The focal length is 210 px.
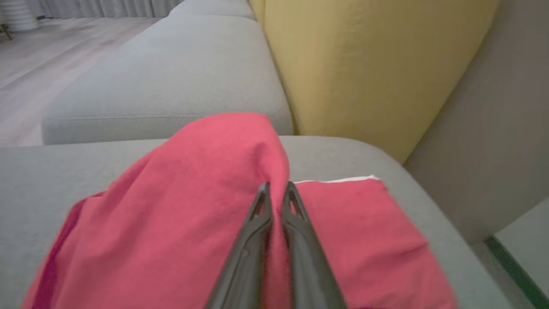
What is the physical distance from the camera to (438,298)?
0.151 meters

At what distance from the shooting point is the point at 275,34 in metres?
0.884

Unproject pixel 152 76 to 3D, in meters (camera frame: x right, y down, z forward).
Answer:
(-0.286, -0.223, 0.487)

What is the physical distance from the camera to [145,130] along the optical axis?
420 millimetres

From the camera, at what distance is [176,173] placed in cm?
11.9

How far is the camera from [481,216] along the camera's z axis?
542 mm

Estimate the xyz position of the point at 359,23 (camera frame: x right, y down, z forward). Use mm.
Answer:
(138, -242, 337)

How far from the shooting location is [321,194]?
0.217 meters

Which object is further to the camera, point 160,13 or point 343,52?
point 160,13

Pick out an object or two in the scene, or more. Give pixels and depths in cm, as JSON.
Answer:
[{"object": "folded red fabric garment", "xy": [172, 206], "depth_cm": 11.5}]

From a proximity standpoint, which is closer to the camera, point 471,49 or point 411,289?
point 411,289

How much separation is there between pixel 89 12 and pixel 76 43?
1.384 meters

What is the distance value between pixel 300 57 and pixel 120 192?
53.9 cm

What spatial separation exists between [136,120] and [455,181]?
74.4cm

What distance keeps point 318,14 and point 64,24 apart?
3.426 meters

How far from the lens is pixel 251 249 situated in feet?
0.222

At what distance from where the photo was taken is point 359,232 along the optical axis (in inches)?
7.07

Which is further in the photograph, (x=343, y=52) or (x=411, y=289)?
(x=343, y=52)
